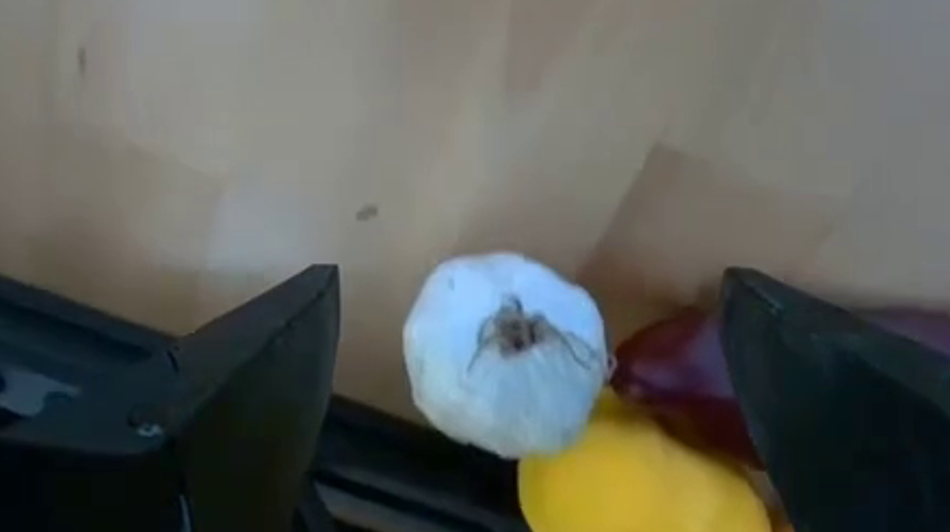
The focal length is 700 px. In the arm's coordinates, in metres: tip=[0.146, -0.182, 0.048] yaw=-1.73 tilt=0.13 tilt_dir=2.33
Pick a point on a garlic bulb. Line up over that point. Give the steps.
Garlic bulb: pixel (505, 353)
Where the gripper would land: (508, 136)
Offset right in the picture: about 0.000 m
Offset up in the picture: about -0.034 m
Picture right, in the arm's axes = (cos(yaw), sin(yaw)) = (cos(-1.73), sin(-1.73)) = (-0.159, -0.987)
Picture up, in the arm's axes = (-sin(yaw), cos(yaw)) = (0.987, -0.159)
Move = offset right * picture right + offset up * picture up = 0.000 * (-0.159, -0.987) + (-0.034) * (0.987, -0.159) = (-0.034, 0.005) m
New position = tip + move = (0.146, -0.182) + (-0.034, 0.005) = (0.112, -0.177) m
Distance to move = sqrt((-0.034)^2 + 0.005^2) = 0.034 m
Lined up before the move (within 0.02 m)? 0.034 >= 0.02, so no
